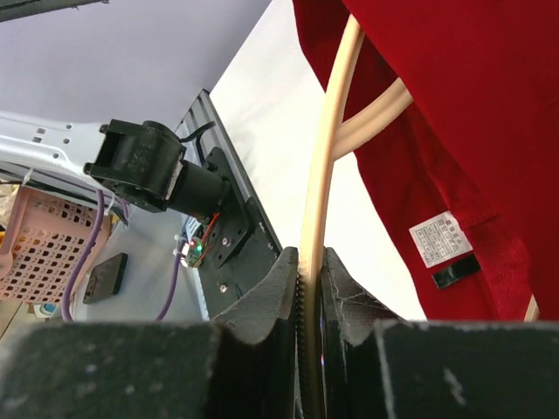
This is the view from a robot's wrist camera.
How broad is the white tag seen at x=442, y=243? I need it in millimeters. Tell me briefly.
Side to side, the width of the white tag seen at x=442, y=243 is about 30 millimeters.
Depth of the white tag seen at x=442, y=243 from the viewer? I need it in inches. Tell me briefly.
The distance between the lens and the white tag seen at x=442, y=243 is 9.6 inches.
